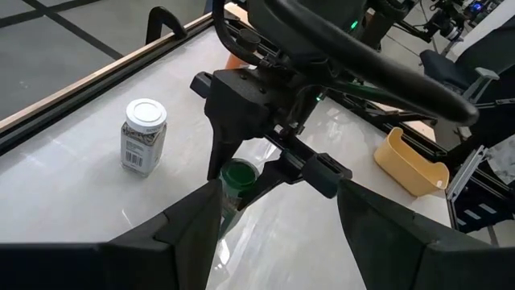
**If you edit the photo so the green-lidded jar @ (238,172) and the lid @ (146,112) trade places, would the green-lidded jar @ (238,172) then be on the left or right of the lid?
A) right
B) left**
B

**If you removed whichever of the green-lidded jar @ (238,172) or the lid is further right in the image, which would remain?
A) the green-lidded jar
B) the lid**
B

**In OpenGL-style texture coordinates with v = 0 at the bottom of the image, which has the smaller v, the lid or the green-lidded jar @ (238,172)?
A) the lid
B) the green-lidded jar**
B

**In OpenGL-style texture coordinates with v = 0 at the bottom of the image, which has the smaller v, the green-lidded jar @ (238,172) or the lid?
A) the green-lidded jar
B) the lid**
A

